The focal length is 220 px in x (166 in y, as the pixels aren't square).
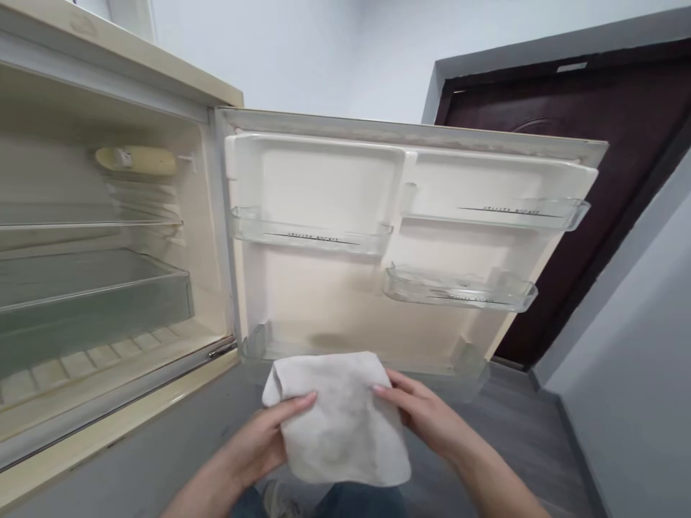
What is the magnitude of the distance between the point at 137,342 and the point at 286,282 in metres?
0.38

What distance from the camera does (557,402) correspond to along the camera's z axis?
4.010ft

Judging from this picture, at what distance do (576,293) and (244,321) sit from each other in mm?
1655

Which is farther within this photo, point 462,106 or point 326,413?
point 462,106

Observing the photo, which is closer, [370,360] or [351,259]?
[370,360]

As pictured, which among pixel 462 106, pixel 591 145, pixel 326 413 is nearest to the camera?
pixel 326 413

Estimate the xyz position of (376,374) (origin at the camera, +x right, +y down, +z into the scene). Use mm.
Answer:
(37, 186, 268)

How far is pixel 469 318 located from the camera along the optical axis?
41.8 cm

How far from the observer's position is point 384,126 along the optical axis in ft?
0.91

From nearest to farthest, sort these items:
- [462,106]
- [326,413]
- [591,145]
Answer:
[326,413] < [591,145] < [462,106]

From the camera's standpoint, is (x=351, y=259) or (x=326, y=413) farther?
(x=351, y=259)

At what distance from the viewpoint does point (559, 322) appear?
129.2cm

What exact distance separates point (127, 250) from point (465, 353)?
0.91 meters

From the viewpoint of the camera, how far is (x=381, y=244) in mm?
292

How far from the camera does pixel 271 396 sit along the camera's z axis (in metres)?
0.25

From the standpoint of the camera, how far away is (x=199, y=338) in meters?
0.50

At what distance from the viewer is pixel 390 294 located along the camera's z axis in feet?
1.01

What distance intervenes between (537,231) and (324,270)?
316 millimetres

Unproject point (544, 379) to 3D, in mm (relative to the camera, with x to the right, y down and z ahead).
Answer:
(1175, 942, 1282)

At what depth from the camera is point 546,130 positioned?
1.01 meters

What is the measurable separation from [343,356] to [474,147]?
38.7 cm

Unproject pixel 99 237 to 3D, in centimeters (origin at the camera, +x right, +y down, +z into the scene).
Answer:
(-67.2, -7.8, 62.7)

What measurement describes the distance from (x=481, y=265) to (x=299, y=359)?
0.33 m
